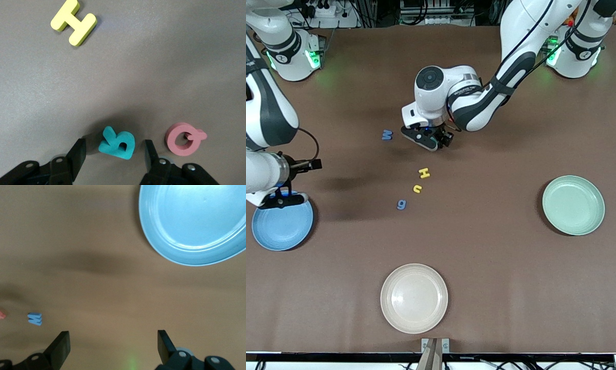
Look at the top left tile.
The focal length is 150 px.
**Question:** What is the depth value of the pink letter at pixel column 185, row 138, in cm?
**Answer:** Roughly 15.1 cm

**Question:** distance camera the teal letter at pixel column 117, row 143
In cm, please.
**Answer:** Roughly 14.5 cm

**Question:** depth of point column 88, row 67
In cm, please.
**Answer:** Roughly 14.1 cm

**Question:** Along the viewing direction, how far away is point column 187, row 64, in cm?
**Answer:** Roughly 14.0 cm

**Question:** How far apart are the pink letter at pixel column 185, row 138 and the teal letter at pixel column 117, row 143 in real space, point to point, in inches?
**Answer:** Roughly 2.8 in

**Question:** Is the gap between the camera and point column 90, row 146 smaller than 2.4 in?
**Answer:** No

